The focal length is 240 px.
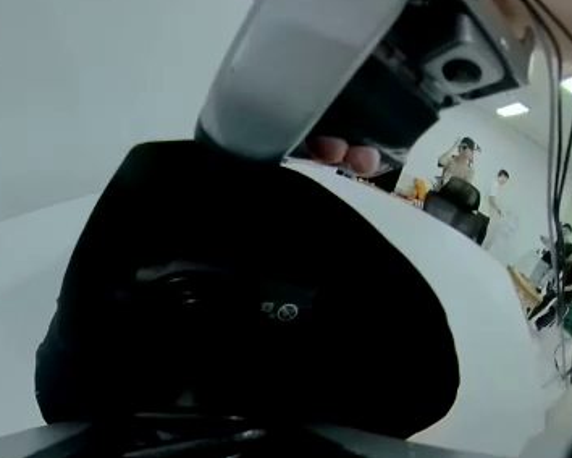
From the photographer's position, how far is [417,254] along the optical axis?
0.404 metres

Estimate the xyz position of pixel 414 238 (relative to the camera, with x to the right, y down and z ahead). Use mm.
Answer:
(240, 9, 468)

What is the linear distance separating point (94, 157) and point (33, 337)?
1.137 feet

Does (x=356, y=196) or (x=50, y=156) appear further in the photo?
(x=356, y=196)

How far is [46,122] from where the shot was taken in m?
0.247

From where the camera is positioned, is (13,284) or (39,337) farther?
(13,284)

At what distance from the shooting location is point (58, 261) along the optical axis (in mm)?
163

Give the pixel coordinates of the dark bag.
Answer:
(338, 356)

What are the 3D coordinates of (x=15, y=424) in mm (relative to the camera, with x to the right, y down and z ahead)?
(-132, 93, 45)

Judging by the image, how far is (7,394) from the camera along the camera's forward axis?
55 mm

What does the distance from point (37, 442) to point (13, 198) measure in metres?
0.398

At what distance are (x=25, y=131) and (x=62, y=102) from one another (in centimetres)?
7.0

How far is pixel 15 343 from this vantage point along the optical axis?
0.269ft

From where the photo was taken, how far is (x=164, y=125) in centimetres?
44.5

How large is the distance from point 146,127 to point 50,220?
0.265 m

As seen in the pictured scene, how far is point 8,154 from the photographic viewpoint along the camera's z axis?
0.206 metres

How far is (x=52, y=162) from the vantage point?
27.0 cm

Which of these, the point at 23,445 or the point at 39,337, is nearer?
the point at 23,445
